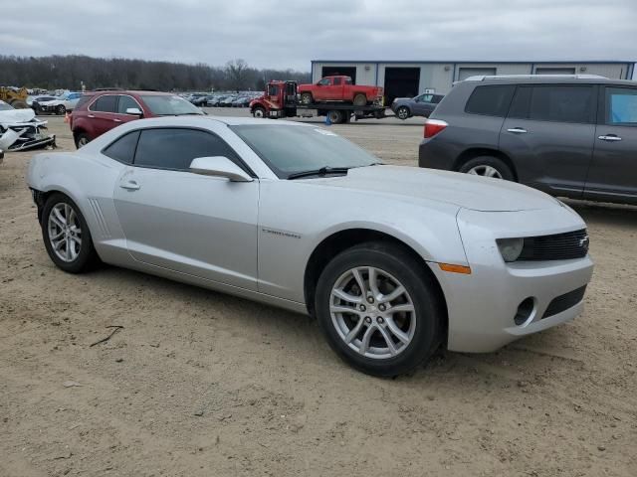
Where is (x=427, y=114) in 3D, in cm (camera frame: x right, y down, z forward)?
(616, -701, 3039)

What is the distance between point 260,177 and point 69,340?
166 centimetres

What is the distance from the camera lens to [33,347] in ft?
11.4

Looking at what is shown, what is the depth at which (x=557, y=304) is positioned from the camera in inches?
118

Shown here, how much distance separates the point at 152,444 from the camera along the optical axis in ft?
8.23

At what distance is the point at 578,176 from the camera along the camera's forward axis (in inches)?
258

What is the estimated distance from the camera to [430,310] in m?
2.80

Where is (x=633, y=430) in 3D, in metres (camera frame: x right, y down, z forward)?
(1.54, 0.94, 2.63)

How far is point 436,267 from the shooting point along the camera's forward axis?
2.77 meters

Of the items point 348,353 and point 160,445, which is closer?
point 160,445

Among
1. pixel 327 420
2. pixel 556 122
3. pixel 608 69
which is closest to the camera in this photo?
pixel 327 420

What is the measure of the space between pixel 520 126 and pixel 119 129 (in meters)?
4.85

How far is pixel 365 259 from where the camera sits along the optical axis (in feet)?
9.78

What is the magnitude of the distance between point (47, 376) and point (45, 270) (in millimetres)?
2111

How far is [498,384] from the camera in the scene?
3.06 metres

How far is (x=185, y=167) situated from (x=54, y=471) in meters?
2.27

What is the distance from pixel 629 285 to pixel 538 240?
2.28 metres

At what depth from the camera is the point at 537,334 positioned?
367 centimetres

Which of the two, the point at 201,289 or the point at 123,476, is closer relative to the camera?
the point at 123,476

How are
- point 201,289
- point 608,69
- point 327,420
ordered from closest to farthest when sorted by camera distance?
point 327,420 → point 201,289 → point 608,69

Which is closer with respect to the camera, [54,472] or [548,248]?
[54,472]

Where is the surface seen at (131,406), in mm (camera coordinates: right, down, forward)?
(-973, 880, 2803)

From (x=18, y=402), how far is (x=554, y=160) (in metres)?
6.18
